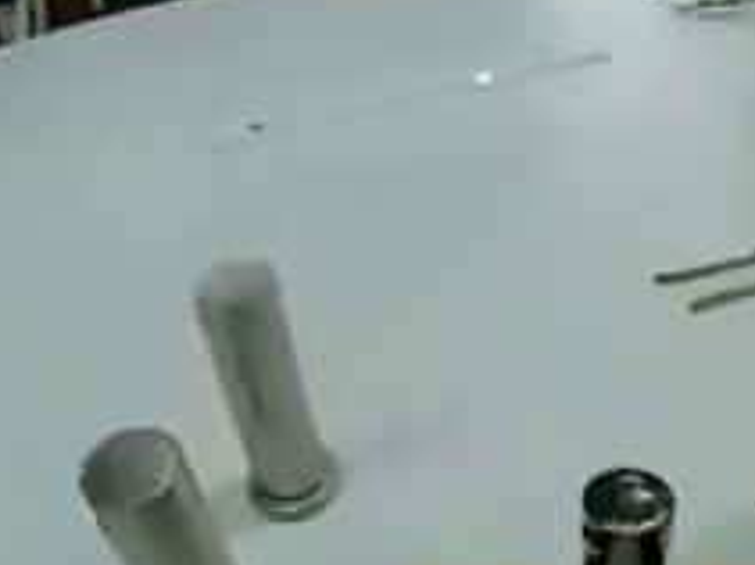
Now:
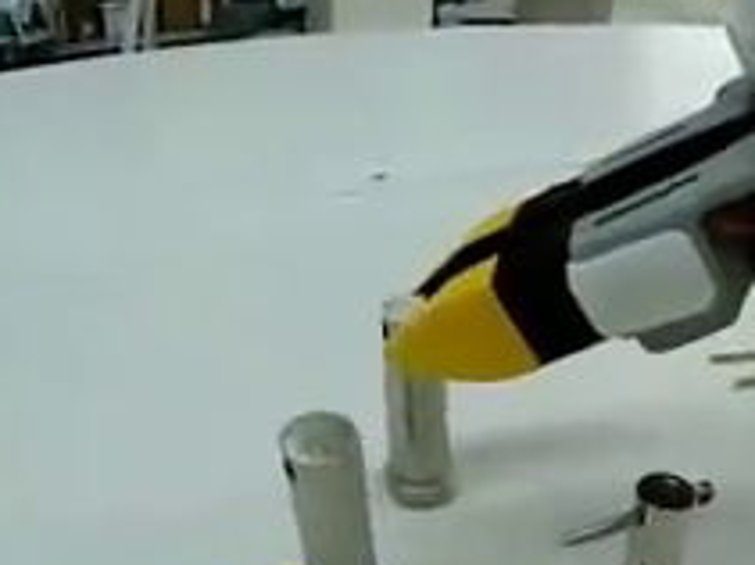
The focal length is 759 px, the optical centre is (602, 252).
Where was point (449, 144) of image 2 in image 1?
[333, 82]
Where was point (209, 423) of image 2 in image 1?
[66, 444]
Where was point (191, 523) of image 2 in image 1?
out of view
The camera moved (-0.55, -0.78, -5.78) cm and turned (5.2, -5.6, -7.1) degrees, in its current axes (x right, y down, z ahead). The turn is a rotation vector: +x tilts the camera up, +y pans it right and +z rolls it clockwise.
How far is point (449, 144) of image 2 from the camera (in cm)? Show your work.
Same point in image 1: (333, 82)
Lens distortion: too large to triangulate
Estimated depth ≈ 57.6 cm
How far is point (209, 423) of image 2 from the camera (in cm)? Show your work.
Same point in image 1: (66, 444)
Lens distortion: too large to triangulate
Estimated depth ≈ 25.3 cm
